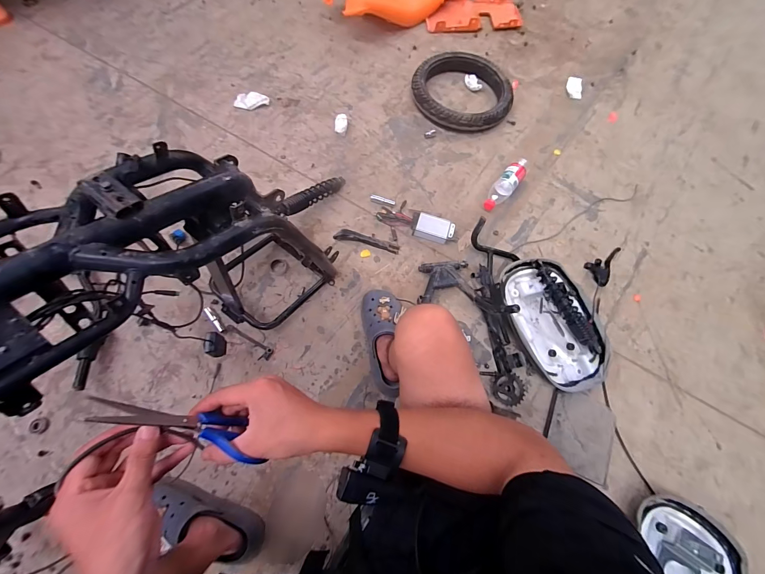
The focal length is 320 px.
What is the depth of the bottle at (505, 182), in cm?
104.7
